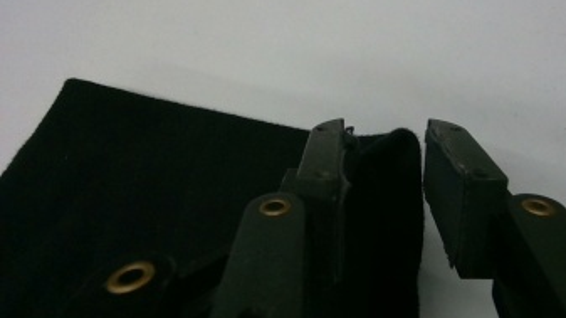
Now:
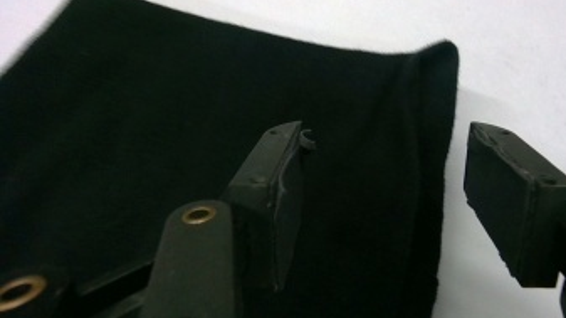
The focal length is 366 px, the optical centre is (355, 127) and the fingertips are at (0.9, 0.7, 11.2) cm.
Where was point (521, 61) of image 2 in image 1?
[533, 110]
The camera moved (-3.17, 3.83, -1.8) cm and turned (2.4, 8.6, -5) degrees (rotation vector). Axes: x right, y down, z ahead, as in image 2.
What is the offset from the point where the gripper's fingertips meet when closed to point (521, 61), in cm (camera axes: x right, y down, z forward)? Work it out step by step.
Match in image 1: (533, 110)
Lens distortion: small
Corrected for the turn = (533, 110) rotated by (-2.4, -8.6, 5) degrees = (469, 138)
Shift in y = 138 - 61 = 77 px
Pixels from centre = 138 - 127 = 11 px
Depth = (focal length * move down - pixels from centre * move ahead) / shift = (366 * 3.83 - 11 * (-1.8)) / 77 = (1401.78 - (-19.8)) / 77 = 1421.58 / 77 = 18.5 cm
Right of the camera = (x - centre x) * depth / focal length = (521 - 355) * 18.5 / 366 = 8.4 cm
Down from the camera = (y - centre y) * depth / focal length = (61 - 127) * 18.5 / 366 = -3.3 cm
From the fingertips = (right, down, depth) - fingertips = (8.4, -3.3, 18.5) - (0.9, 0.7, 11.2) = (7.5, -4.0, 7.3) cm
Between the fingers? no
